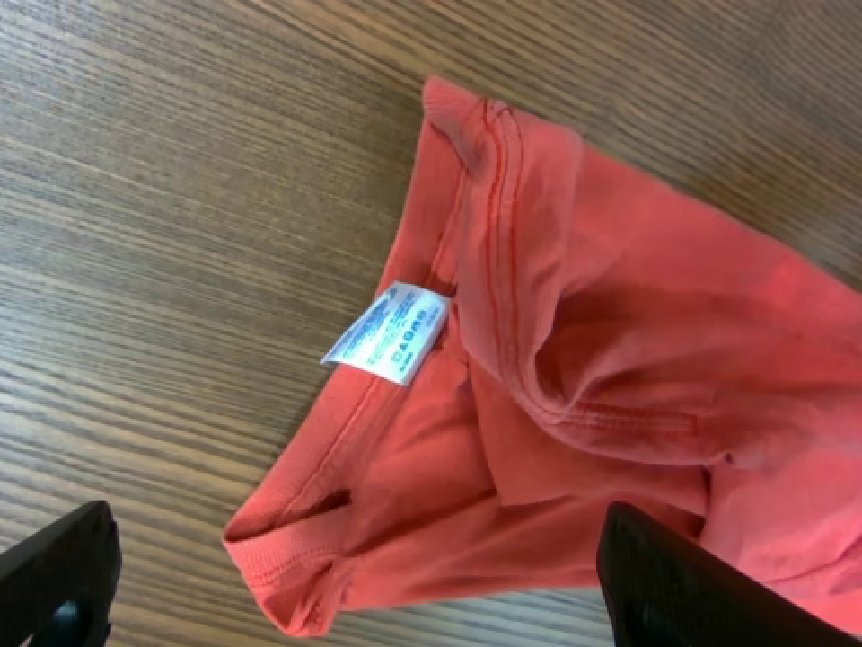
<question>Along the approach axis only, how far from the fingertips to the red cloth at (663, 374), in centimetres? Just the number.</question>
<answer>9.9</answer>
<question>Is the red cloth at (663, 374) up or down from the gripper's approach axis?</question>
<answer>down</answer>
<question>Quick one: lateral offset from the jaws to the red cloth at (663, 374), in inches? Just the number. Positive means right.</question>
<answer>4.0</answer>
